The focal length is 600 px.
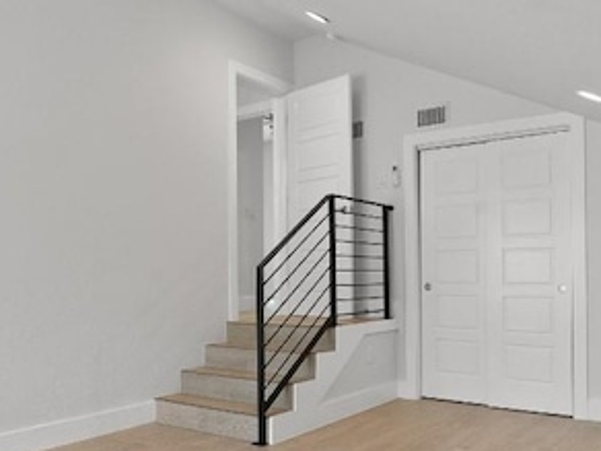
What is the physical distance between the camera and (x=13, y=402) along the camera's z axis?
3410mm

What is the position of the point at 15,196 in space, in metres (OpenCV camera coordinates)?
(-1.69, -0.16, 3.55)

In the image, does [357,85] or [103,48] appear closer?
[103,48]

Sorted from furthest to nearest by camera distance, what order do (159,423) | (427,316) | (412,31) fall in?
1. (427,316)
2. (159,423)
3. (412,31)

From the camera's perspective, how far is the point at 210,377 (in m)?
4.17

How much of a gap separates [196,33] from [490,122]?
240 centimetres

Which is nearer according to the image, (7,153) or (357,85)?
(7,153)

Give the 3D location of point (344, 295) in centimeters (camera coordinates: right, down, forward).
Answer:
(39, 62, 516)

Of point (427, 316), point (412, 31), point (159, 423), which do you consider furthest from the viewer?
point (427, 316)

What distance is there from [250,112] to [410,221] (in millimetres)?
2449

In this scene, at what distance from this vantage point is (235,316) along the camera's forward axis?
4.99m

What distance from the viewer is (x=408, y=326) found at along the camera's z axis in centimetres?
498

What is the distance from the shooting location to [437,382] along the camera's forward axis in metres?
4.84

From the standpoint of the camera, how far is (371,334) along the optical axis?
4.74 m

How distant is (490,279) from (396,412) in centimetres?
128

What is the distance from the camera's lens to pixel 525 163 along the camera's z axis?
4605mm

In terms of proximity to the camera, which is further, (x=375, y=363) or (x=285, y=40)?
(x=285, y=40)

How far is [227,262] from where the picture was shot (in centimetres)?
488

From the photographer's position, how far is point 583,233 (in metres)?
4.28

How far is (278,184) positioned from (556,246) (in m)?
2.47

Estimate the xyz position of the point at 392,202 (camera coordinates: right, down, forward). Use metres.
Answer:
(0.79, -0.18, 5.21)

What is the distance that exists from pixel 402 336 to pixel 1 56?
3.56 meters

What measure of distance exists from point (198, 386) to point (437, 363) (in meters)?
1.97
